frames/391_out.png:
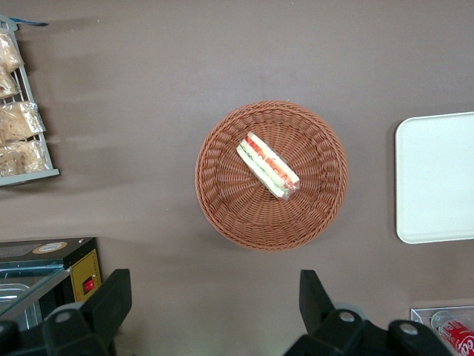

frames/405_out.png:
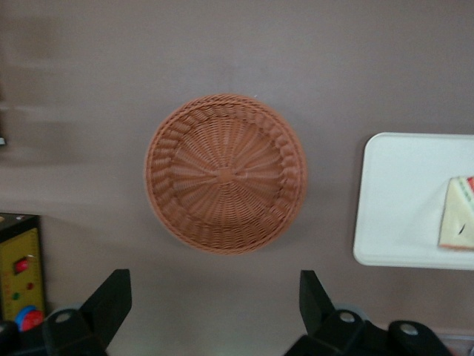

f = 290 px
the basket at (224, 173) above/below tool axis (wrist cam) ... 0.004 m up
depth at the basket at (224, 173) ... 0.554 m
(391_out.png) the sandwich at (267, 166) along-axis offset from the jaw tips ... 0.351 m
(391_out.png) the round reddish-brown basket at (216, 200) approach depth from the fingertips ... 0.426 m
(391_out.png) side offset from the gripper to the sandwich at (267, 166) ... 0.065 m to the right
